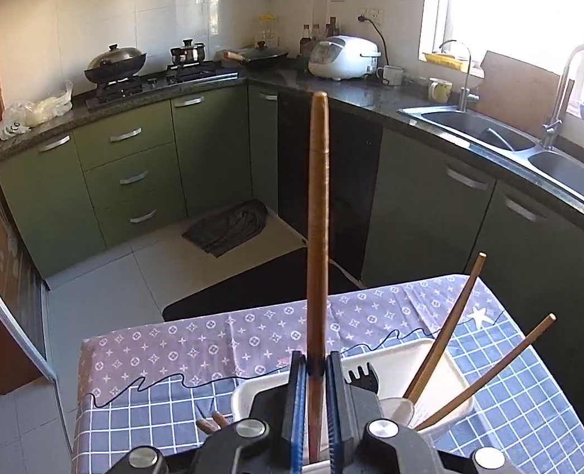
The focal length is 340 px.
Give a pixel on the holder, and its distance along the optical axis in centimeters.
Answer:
(448,365), 20.0 centimeters

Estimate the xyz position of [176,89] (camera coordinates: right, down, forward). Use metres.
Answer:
(-0.540, -0.699, 1.426)

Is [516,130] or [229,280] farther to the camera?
[229,280]

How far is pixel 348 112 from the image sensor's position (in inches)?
43.75

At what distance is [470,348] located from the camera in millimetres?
387

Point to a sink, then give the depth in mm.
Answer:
(554,160), 860 mm

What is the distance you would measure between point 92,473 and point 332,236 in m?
1.329

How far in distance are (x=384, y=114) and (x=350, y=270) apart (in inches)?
27.87

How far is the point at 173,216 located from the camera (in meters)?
1.773

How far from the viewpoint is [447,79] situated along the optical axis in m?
1.303

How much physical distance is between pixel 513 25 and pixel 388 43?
2.095ft

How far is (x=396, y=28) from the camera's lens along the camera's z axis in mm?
1390

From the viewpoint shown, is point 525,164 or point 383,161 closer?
point 525,164

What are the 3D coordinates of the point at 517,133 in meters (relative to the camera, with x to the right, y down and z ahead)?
(0.786, -0.396, 0.984)

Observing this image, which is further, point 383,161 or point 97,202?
point 97,202

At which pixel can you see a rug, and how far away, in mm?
(226,227), 1874 mm

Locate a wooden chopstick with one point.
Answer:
[319,227]

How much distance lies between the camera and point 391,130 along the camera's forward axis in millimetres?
986

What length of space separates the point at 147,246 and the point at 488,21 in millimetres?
2017

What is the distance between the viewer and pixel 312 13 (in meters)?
1.684

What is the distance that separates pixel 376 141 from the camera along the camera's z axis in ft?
3.470
